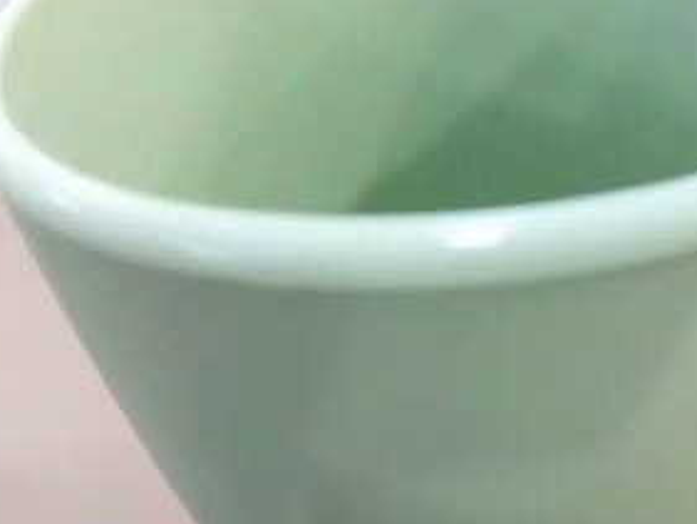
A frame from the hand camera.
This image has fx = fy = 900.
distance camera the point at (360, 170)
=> ~12.8 centimeters.
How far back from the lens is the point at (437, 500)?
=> ~6.2 centimeters.
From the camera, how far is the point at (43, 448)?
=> ~26.1 centimeters.
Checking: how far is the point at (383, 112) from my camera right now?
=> ~12.6 centimeters.
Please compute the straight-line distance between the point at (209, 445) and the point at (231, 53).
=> ~5.8 centimeters.
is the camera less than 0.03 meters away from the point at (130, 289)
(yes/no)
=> No.
